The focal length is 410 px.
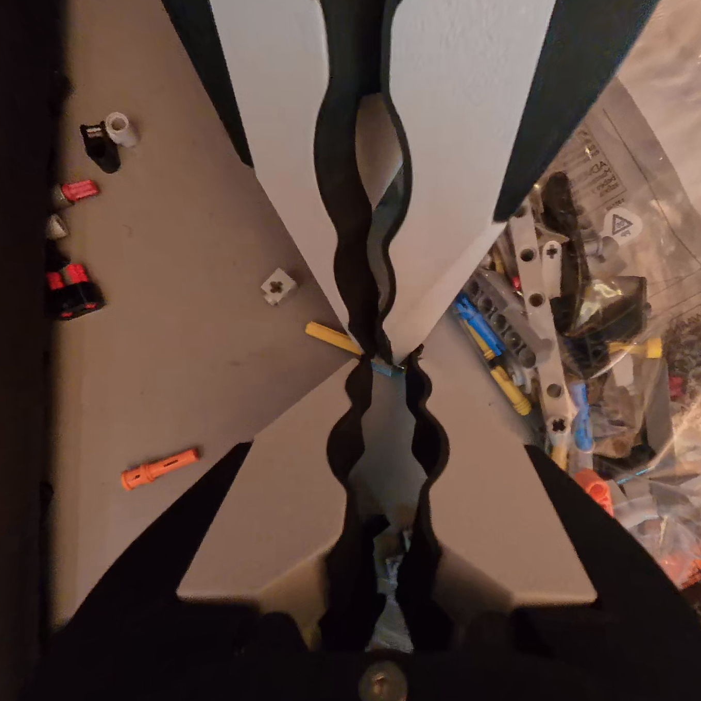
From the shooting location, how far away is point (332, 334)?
0.502 ft

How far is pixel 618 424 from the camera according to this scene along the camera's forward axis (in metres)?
0.131

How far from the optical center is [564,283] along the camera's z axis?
149 millimetres

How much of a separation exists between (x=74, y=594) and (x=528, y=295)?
0.187 meters

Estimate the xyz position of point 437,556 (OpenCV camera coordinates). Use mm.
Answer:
(15, 35, 65)

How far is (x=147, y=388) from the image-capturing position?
0.508 ft

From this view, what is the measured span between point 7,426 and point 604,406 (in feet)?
0.630

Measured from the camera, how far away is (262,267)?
16.3 cm

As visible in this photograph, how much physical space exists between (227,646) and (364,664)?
0.066ft

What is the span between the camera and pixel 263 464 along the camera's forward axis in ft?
0.287

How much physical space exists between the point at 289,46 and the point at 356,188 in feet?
0.107

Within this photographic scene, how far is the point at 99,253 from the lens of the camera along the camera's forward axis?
0.164 m

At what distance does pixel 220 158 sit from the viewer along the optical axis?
0.171 m

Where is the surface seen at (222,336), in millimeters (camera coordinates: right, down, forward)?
(-45, -3, 159)

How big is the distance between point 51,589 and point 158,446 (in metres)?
0.059

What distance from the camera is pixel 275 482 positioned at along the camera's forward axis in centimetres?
8.2

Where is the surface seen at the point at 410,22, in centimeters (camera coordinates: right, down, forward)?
(1.0, -5.2, 7.4)
